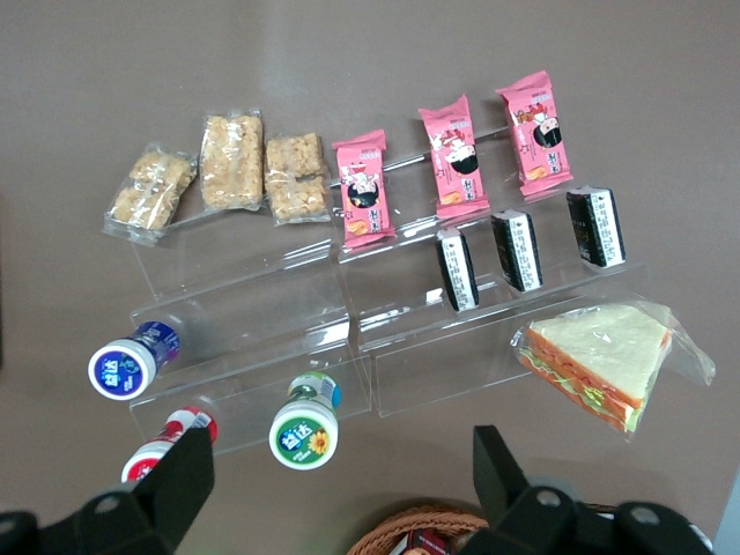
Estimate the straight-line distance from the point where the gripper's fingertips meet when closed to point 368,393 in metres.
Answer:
0.453

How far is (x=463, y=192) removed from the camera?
48.5 cm

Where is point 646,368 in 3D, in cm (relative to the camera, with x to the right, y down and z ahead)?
(21.5, 7.1, 35.0)

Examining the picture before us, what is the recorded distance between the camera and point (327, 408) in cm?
37.2

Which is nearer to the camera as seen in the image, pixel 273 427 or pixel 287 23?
pixel 273 427

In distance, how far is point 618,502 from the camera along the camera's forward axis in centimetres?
63.7

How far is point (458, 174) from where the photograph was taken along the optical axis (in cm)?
48.0

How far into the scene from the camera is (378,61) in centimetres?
52.0

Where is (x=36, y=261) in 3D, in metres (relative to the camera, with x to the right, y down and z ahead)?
(-0.431, -0.021, 0.561)

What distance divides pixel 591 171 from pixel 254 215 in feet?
1.375

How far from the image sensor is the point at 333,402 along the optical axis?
0.408m

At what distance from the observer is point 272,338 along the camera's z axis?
581 millimetres

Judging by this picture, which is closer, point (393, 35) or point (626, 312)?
point (626, 312)

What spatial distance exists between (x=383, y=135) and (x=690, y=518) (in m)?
0.696

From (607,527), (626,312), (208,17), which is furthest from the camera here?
(208,17)

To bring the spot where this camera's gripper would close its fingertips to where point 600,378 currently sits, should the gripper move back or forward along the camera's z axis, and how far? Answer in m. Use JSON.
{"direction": "forward", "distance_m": 0.195}

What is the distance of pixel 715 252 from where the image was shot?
56.7 centimetres

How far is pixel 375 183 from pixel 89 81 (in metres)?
0.364

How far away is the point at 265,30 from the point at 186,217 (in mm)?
241

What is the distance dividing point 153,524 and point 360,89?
1.667 feet

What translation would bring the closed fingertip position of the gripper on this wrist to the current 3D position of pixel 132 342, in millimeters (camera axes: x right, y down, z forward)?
(-220, 8, 264)

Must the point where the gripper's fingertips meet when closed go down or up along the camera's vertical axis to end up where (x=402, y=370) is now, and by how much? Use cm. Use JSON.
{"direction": "down", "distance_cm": 7.0}

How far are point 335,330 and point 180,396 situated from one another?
203mm

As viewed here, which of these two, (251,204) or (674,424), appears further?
(674,424)

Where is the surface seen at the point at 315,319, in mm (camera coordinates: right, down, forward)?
(-78, 54, 577)

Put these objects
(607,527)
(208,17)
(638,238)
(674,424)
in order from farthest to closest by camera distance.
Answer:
1. (674,424)
2. (638,238)
3. (208,17)
4. (607,527)

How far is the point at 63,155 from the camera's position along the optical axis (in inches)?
21.14
